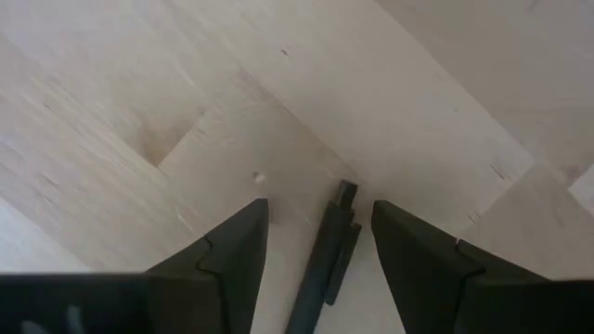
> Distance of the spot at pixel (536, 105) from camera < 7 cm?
Nope.
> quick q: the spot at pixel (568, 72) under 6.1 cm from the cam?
Nope.
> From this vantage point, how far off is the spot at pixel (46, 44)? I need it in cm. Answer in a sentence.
Looking through the camera, the spot at pixel (46, 44) is about 10.8 cm away.
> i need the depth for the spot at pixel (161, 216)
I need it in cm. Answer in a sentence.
The camera depth at the spot at pixel (161, 216) is 11.2 cm.
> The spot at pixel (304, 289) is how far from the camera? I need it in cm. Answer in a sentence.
Measured from the camera, the spot at pixel (304, 289) is 11.1 cm away.
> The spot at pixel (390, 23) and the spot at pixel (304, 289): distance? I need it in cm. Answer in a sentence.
Measured point to point, the spot at pixel (390, 23) and the spot at pixel (304, 289) are 9.9 cm apart.
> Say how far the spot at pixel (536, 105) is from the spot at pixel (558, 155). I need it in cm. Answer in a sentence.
The direct distance between the spot at pixel (536, 105) and the spot at pixel (558, 155) works out to 1.9 cm.
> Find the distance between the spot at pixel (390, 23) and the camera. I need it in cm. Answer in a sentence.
From the viewpoint of this photo, the spot at pixel (390, 23) is 10.2 cm away.
